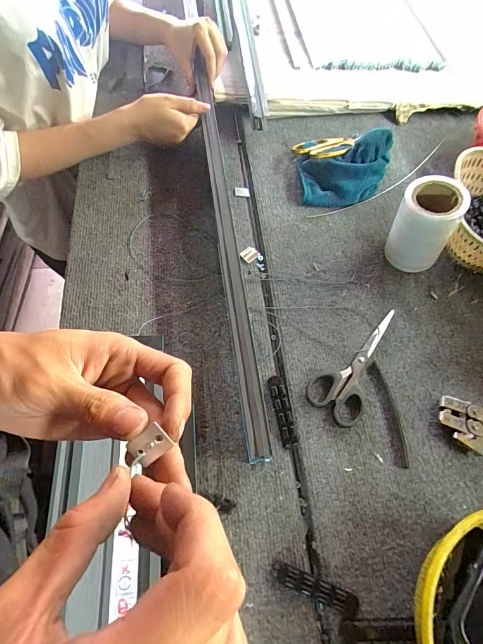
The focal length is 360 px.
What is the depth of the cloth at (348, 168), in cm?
55.9
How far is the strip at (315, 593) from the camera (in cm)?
33.4
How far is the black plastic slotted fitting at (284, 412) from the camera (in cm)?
40.7
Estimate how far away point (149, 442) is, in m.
0.181
